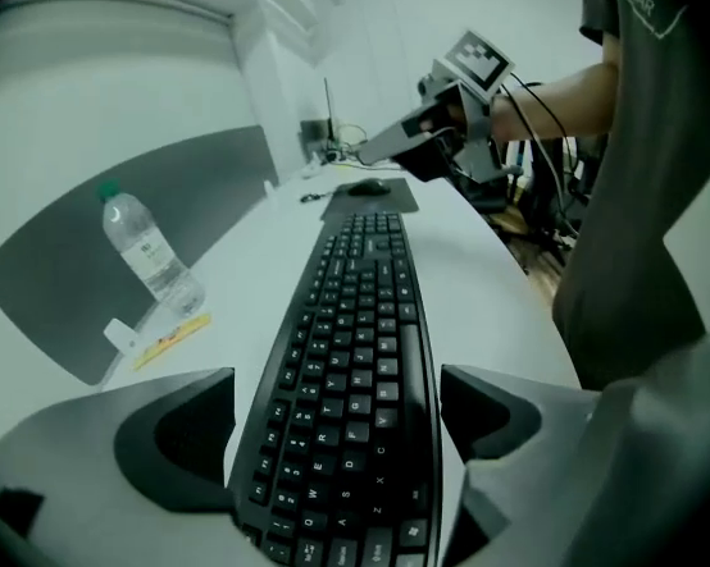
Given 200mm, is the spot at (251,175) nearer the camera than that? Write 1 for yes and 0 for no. 0
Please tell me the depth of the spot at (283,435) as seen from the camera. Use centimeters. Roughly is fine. 11cm
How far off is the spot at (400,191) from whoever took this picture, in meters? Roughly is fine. 0.44m
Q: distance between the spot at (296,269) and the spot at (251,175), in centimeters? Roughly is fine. 45cm
